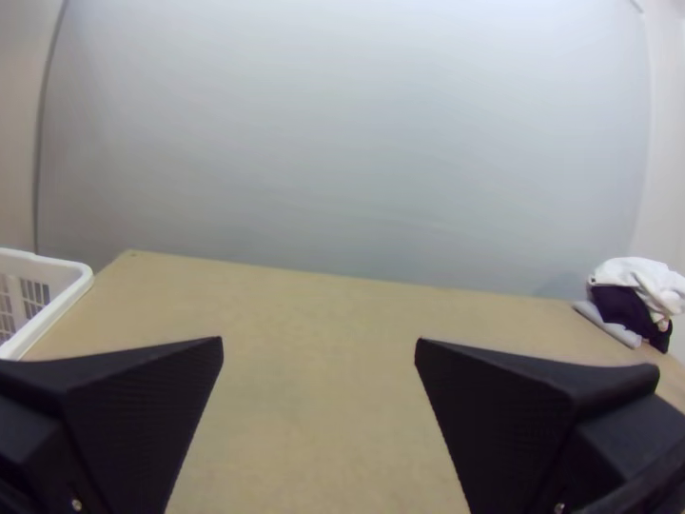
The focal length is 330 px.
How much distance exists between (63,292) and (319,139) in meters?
0.52

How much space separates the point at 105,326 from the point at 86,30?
69.1 cm

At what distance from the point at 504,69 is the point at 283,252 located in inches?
26.68

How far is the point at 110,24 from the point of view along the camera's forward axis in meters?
0.44

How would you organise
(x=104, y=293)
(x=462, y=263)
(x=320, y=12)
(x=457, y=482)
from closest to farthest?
(x=457, y=482), (x=104, y=293), (x=320, y=12), (x=462, y=263)

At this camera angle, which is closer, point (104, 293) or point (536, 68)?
point (104, 293)

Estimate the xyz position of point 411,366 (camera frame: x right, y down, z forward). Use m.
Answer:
(0.076, 0.118, 0.337)

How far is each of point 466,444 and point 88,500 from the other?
0.292 feet

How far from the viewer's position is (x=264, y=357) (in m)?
0.31

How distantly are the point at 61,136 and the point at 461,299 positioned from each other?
3.024ft

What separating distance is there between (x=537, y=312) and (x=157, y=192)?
0.80 metres

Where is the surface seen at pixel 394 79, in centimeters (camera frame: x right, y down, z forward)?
(11.2, -36.3, 59.9)

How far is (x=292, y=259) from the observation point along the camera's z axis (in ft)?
2.28

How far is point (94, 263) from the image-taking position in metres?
0.62

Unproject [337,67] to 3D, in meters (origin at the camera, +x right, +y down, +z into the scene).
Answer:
(-0.004, -0.377, 0.575)

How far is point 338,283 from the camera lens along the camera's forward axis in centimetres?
51.4

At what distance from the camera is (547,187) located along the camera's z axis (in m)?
0.74

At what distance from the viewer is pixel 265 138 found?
23.74 inches

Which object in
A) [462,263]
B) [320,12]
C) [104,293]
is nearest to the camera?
[104,293]

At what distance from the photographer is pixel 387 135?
64.0 cm

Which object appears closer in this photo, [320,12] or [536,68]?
[320,12]

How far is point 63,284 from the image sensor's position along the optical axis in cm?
36.0

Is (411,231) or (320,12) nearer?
(320,12)
